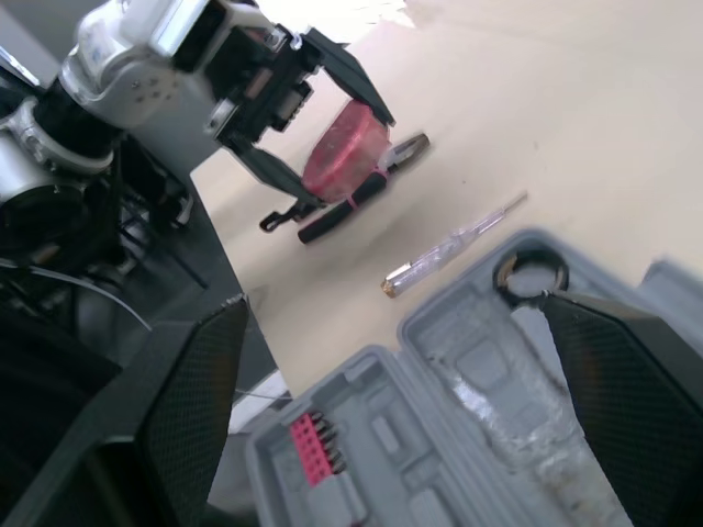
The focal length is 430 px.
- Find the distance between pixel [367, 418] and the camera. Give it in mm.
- 276 mm
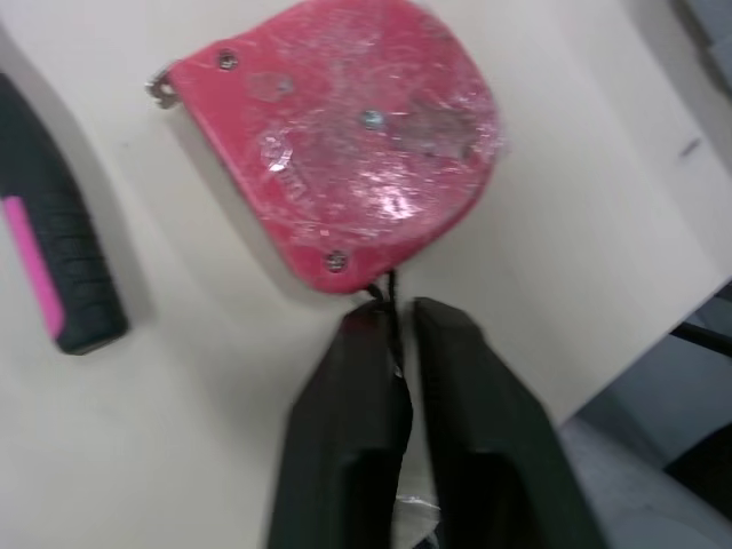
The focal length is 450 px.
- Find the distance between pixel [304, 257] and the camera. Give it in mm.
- 87 mm
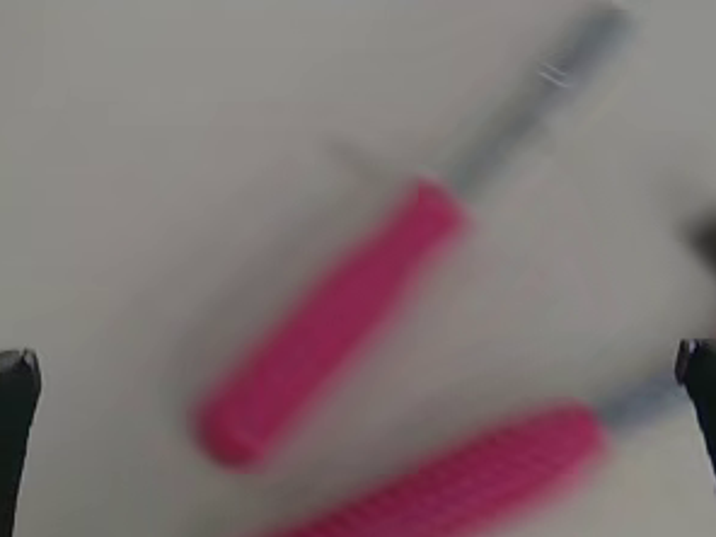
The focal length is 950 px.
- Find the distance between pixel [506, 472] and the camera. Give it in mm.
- 214 mm
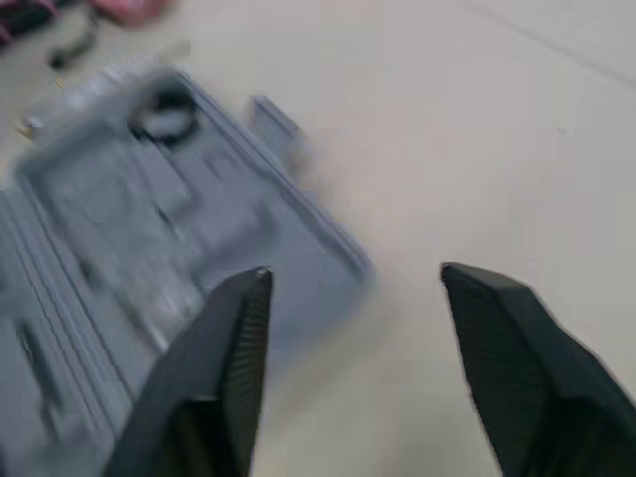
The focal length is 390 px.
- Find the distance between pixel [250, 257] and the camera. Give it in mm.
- 201 mm
